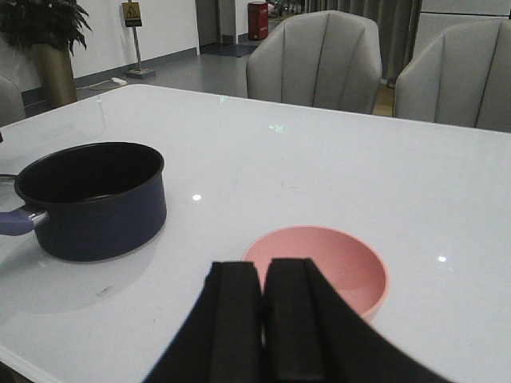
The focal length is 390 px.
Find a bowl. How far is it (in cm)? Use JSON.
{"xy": [354, 269], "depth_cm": 39.8}
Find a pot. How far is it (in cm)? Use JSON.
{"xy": [68, 195], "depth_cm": 54.6}
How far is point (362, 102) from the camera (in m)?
1.28
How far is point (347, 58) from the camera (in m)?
1.33
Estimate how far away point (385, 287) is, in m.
0.34
